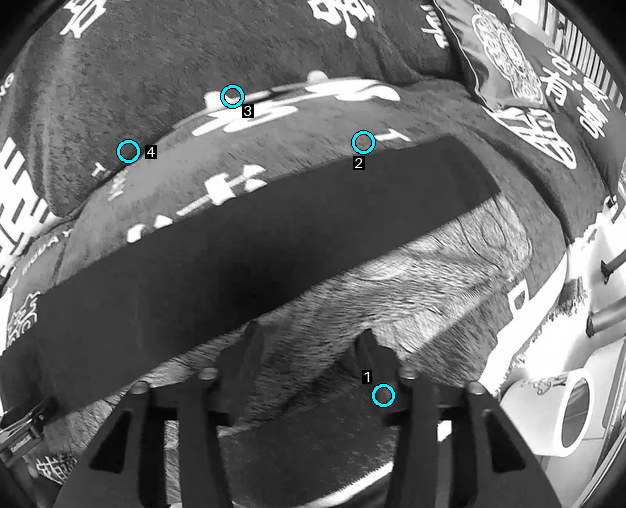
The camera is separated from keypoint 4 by 12.9 inches.
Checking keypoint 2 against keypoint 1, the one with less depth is keypoint 1.
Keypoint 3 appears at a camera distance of 13.8 inches.
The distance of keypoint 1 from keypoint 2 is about 11.2 inches.
